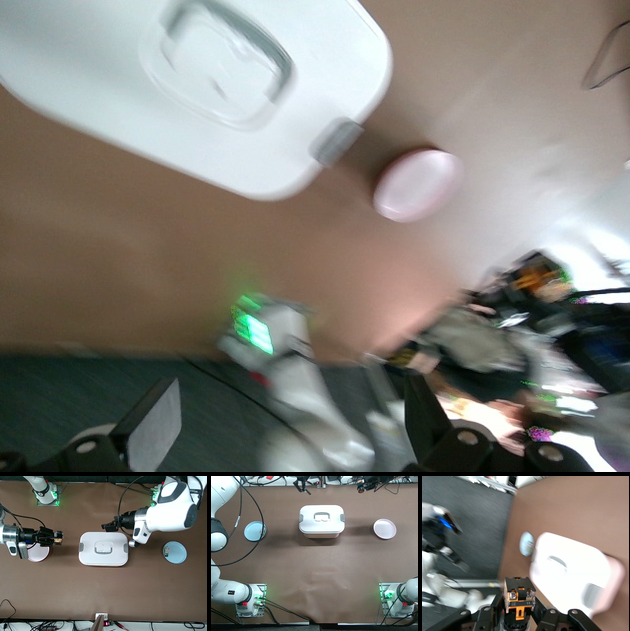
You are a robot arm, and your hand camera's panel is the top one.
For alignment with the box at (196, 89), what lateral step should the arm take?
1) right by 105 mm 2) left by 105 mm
2

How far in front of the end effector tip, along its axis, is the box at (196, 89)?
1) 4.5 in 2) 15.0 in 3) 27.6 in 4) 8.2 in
4

